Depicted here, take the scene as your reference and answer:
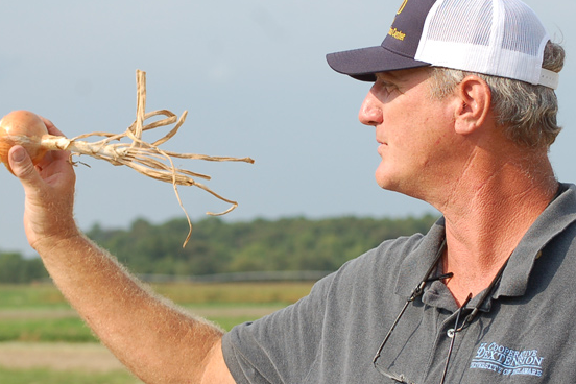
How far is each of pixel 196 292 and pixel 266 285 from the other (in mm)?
3964

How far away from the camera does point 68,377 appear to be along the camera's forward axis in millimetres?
13408

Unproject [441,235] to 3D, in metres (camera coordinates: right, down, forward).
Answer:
(0.38, 0.11, 2.13)

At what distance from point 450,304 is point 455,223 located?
0.67 feet

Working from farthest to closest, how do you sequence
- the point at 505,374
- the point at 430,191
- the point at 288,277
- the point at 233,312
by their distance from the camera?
1. the point at 288,277
2. the point at 233,312
3. the point at 430,191
4. the point at 505,374

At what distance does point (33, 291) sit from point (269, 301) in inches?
351

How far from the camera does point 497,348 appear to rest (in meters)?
1.75

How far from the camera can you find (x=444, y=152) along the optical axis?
197 cm

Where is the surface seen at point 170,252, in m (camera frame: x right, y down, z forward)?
(-4.68, 2.40, 34.85)

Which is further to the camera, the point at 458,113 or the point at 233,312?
the point at 233,312

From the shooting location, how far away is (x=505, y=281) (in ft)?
5.91

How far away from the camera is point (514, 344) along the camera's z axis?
5.71 ft

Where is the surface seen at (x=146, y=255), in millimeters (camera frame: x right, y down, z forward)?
(-5658, 2532, 34991)

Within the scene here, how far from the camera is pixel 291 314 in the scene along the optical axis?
2.28m

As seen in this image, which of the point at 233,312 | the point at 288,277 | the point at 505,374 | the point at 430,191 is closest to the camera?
the point at 505,374

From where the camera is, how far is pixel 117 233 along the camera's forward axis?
3599cm

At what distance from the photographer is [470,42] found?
1.94 m

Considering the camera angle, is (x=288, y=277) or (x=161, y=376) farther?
(x=288, y=277)

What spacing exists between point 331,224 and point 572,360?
38044mm

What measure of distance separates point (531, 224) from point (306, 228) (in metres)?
38.8

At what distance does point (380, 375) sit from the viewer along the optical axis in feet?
6.33

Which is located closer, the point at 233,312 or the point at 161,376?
the point at 161,376

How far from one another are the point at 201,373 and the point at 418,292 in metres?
0.72
